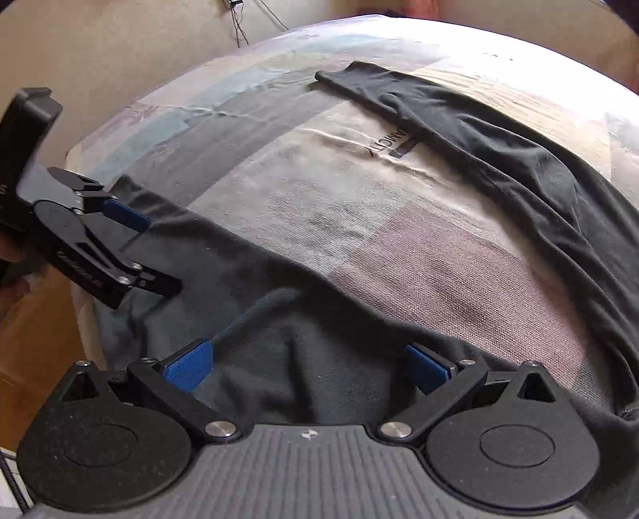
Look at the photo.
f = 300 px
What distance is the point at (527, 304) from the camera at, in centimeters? About 15.1 cm from the camera.
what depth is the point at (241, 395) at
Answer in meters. The camera is 0.153 m from the point at (241, 395).
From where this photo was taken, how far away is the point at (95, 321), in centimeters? 21.5 cm from the camera.
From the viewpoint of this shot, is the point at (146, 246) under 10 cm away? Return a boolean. False
